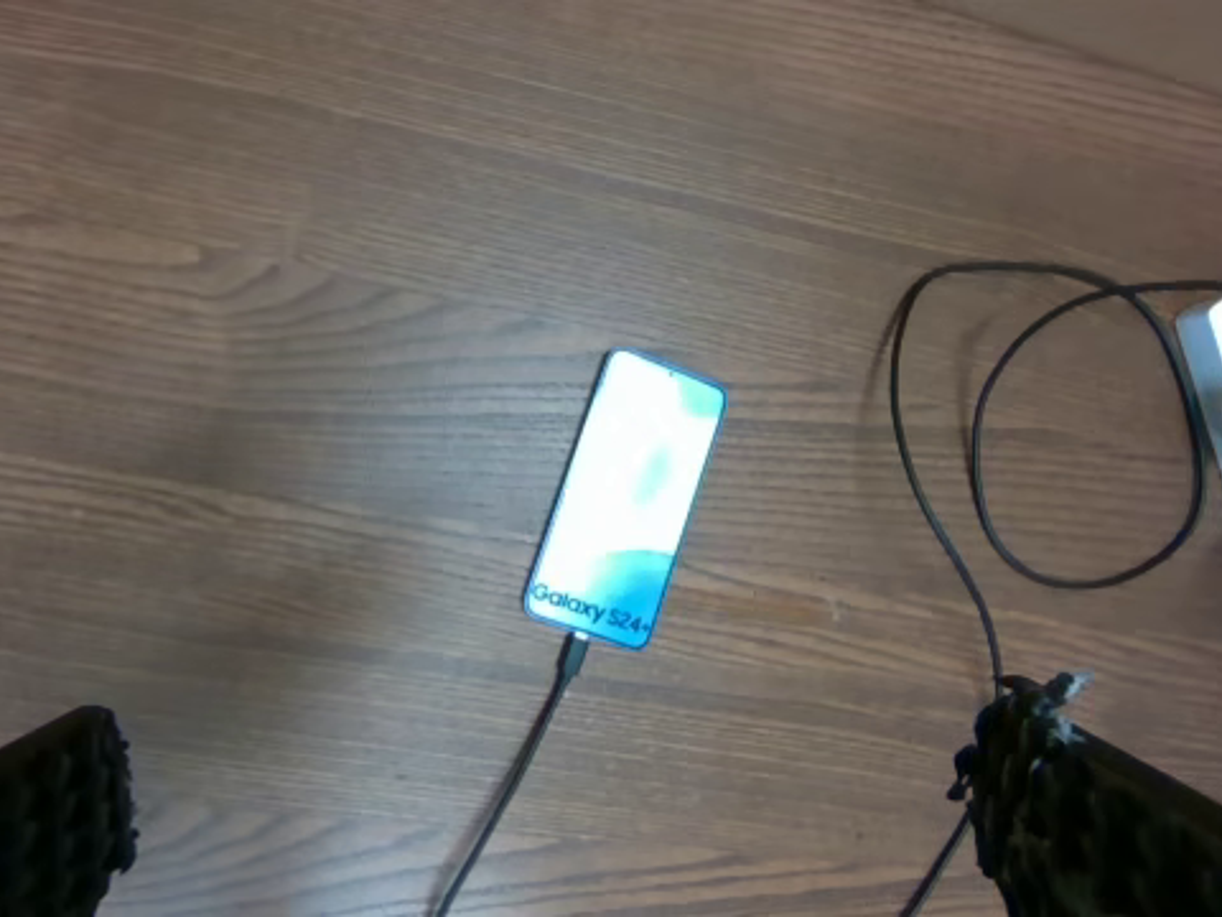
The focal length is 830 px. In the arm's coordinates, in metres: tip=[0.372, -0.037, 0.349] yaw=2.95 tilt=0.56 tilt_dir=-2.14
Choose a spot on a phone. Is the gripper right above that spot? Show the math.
Phone: at (645, 441)
Spot straight below the gripper: (371, 562)
Gap right in the image: about 0.150 m
Gap up in the image: about 0.068 m
Image right, in the arm's axes = (cos(yaw), sin(yaw)) = (cos(2.95), sin(2.95)) = (-0.982, 0.190)
Image up, in the arm's axes = (-sin(yaw), cos(yaw)) = (-0.190, -0.982)
Move = gap right * image right + gap up * image up = 0.150 * (-0.982, 0.190) + 0.068 * (-0.190, -0.982) = (-0.160, -0.038) m
New position = tip + move = (0.372, -0.037) + (-0.160, -0.038) = (0.212, -0.075) m
Distance to move = sqrt((-0.160)^2 + (-0.038)^2) = 0.164 m
Lined up (within 0.02 m)? 0.164 >= 0.02, so no
